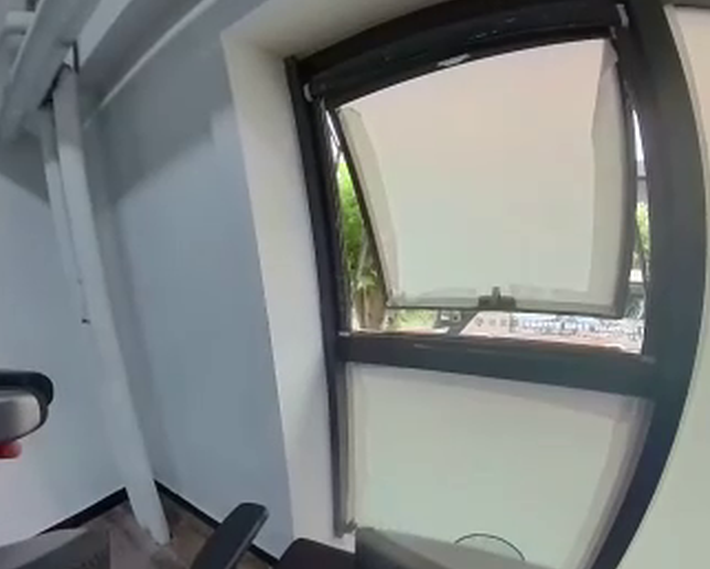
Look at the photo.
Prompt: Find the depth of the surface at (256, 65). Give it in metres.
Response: Roughly 0.895 m.

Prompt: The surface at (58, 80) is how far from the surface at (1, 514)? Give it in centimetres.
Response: Straight line: 196.7 cm.

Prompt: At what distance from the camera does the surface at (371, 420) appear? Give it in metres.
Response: I'd estimate 1.182 m.

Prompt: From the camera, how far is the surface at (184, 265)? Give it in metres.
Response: About 1.019 m from the camera.

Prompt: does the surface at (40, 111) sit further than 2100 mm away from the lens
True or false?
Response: false

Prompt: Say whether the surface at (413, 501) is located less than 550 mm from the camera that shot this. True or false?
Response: false

